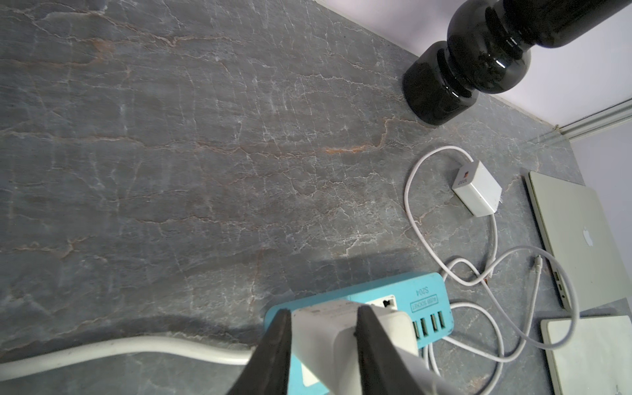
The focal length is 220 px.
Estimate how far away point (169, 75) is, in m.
0.180
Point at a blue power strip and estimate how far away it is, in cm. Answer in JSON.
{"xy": [413, 292], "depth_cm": 18.7}
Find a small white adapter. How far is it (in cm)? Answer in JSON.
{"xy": [477, 188], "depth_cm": 27.7}
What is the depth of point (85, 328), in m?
0.124
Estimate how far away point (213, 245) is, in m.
0.162
